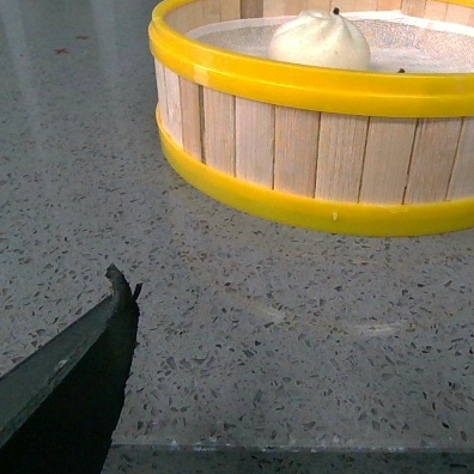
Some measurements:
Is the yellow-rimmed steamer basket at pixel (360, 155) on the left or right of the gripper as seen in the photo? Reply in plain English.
To line up with the yellow-rimmed steamer basket at pixel (360, 155), the gripper must shift right.

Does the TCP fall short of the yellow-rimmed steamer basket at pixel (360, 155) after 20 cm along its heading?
no

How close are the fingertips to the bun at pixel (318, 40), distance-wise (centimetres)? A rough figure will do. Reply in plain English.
Straight-line range from the fingertips to the bun at pixel (318, 40): 18 cm.

